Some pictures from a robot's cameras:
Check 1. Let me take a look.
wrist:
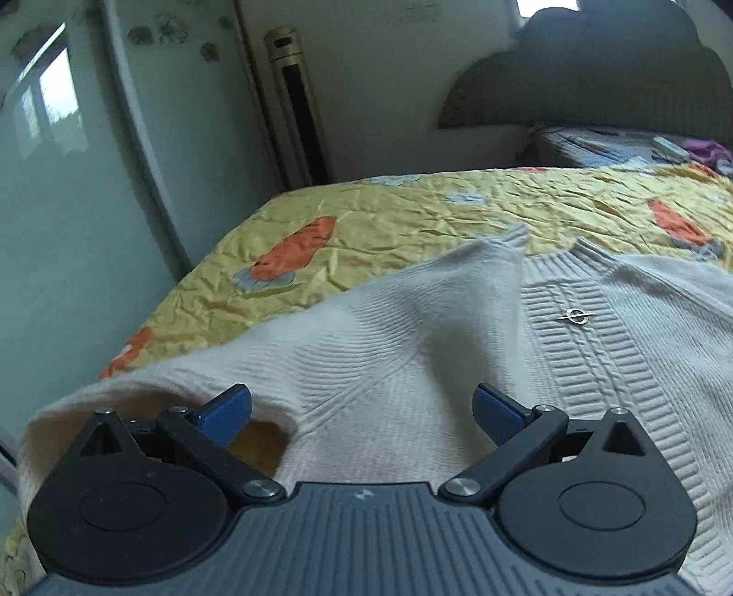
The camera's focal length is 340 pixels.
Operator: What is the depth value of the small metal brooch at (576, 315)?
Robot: about 24.7 cm
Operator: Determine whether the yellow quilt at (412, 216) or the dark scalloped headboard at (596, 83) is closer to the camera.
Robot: the yellow quilt
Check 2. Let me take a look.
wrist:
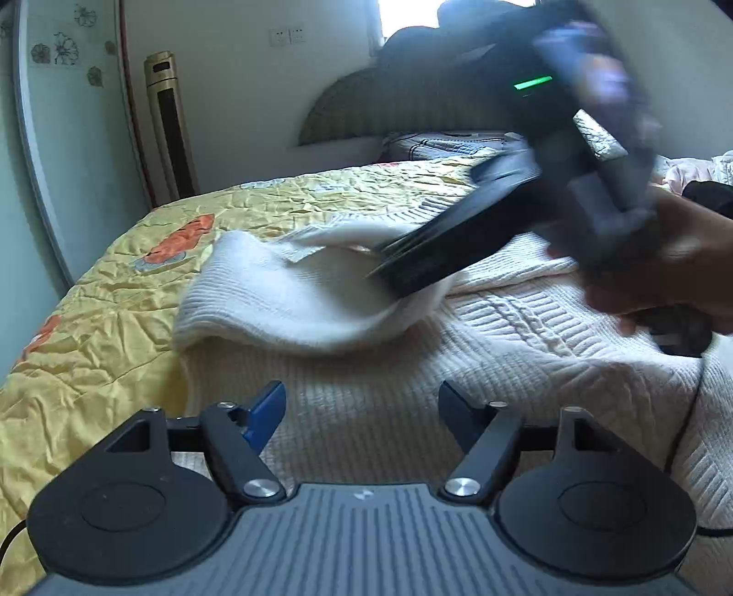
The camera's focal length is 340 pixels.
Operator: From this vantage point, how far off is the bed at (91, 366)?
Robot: about 22.7 cm
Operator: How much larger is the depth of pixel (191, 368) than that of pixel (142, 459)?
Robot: about 12.8 cm
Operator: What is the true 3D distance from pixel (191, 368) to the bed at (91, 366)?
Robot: about 13.9 cm
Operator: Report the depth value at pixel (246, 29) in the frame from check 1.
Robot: about 106.0 cm
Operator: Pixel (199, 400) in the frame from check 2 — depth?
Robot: about 17.5 cm
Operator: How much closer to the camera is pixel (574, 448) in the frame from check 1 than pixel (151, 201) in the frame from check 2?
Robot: 120.4 cm
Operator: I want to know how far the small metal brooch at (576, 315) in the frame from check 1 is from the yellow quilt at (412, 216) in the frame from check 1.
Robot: about 30.0 cm
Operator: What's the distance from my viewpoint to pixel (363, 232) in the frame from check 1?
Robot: about 46.8 cm
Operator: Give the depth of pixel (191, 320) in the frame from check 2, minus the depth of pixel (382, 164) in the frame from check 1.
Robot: -118.0 cm
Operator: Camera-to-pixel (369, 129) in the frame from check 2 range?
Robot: about 140.0 cm
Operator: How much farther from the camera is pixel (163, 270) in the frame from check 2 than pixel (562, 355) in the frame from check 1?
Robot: 14.0 cm
